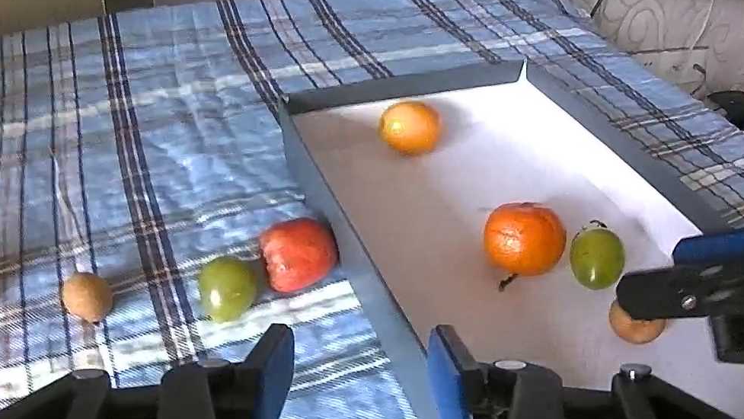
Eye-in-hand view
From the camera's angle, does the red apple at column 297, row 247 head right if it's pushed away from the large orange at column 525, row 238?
no
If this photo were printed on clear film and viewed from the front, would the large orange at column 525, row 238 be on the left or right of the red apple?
right
